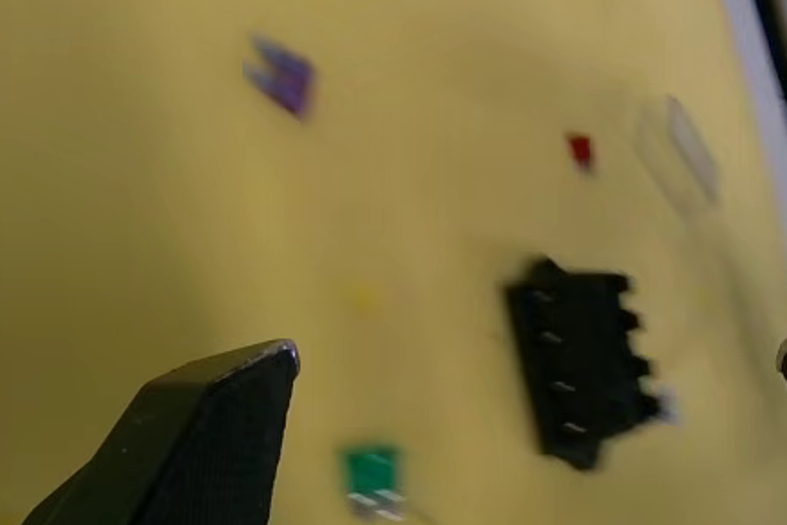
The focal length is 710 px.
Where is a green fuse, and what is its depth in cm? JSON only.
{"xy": [371, 464], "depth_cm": 19.8}
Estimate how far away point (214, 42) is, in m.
0.19
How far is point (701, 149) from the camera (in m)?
0.48
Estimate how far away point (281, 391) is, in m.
0.10
